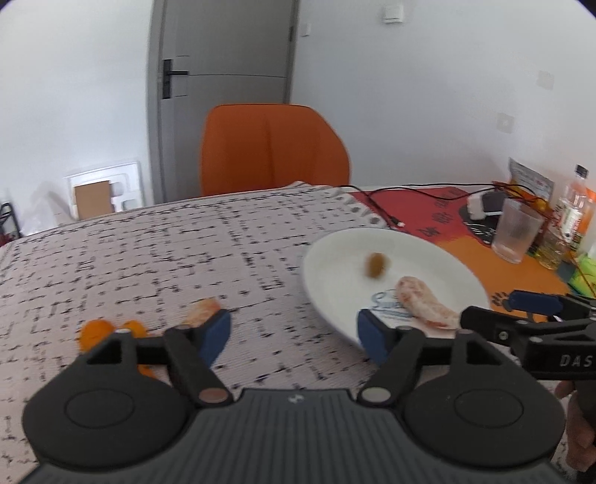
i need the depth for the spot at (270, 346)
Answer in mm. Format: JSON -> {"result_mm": 227}
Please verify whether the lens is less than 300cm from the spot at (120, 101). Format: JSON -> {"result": true}
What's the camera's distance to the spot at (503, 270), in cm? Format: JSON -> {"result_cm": 37.4}
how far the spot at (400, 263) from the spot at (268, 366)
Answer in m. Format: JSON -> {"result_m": 0.207}
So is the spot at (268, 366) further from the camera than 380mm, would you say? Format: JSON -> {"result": false}
